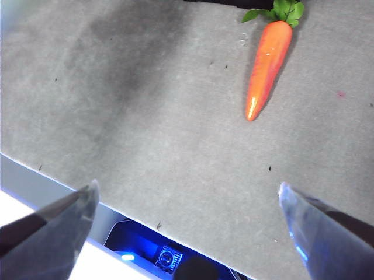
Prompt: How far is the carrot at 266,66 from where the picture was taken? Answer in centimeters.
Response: 34.5 cm

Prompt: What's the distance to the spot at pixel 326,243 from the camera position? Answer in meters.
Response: 0.097 m

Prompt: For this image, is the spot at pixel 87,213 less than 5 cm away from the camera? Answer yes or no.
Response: No

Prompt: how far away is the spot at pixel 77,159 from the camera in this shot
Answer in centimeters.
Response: 40.4 cm

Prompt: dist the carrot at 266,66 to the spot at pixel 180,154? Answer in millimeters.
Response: 163 mm

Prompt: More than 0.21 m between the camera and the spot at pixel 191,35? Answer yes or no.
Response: Yes

